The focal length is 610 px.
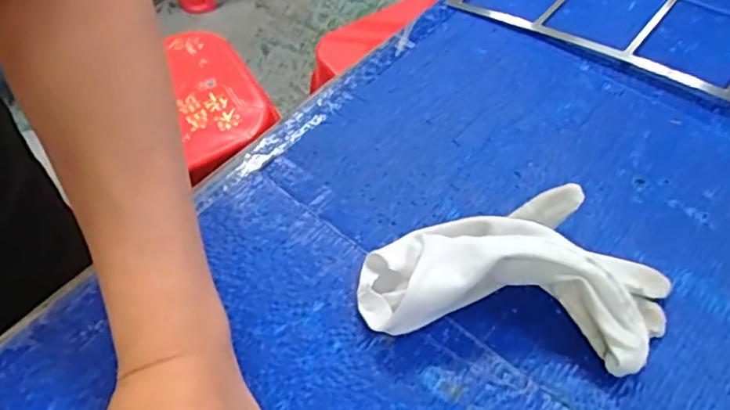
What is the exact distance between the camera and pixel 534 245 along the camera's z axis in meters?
0.288

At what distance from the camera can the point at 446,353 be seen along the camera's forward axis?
306 millimetres

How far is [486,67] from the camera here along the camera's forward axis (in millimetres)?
431

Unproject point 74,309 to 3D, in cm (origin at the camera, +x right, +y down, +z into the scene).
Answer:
(-16.2, 5.8, 33.9)

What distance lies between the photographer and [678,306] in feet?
1.020

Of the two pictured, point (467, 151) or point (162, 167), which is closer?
point (162, 167)

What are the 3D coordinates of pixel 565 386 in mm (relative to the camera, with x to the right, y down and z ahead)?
(95, 87, 290)

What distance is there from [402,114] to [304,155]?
0.073 meters

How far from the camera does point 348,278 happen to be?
33.5 centimetres

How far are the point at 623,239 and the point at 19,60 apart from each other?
317mm

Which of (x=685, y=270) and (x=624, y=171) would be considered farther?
(x=624, y=171)

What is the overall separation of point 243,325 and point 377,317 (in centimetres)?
7.2

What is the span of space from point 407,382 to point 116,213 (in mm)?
157

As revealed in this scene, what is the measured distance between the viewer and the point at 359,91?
0.432m

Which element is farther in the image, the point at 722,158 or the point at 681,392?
the point at 722,158

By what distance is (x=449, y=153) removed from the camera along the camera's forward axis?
1.270 ft

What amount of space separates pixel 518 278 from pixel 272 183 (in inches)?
6.60

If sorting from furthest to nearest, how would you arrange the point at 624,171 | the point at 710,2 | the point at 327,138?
1. the point at 710,2
2. the point at 327,138
3. the point at 624,171

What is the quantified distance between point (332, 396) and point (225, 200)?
0.464 feet

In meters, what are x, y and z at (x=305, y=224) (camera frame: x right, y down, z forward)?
(-0.035, 0.012, 0.360)

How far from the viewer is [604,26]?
0.456 meters

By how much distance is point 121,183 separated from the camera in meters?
0.267

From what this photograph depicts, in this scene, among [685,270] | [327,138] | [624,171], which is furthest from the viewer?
[327,138]
